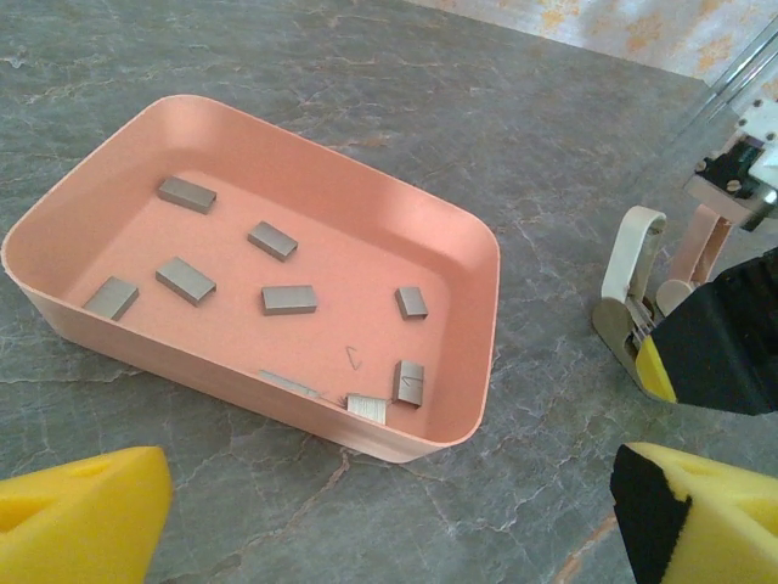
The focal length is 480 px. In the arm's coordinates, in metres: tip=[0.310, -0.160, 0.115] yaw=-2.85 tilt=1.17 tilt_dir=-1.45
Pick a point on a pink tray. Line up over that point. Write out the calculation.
Pink tray: pixel (373, 236)
Where the gripper would land: (286, 564)
Offset right in the picture ≈ 0.027 m
Offset up in the picture ≈ 0.162 m
Picture right, in the arm's axes = (cos(yaw), sin(yaw)) = (cos(-2.85), sin(-2.85)) = (-0.958, -0.287)
Picture up, in the arm's axes = (-sin(yaw), cos(yaw)) = (0.287, -0.958)
Move = offset right × picture right + offset up × picture up = 0.027 × (-0.958, -0.287) + 0.162 × (0.287, -0.958) = (0.021, -0.163) m
Goal = tip + move = (0.310, -0.160) + (0.021, -0.163) = (0.331, -0.323) m
Distance to move = √(0.021² + (-0.163)²) = 0.164 m
Already lined up (within 0.02 m)? 0.164 ≥ 0.02, so no
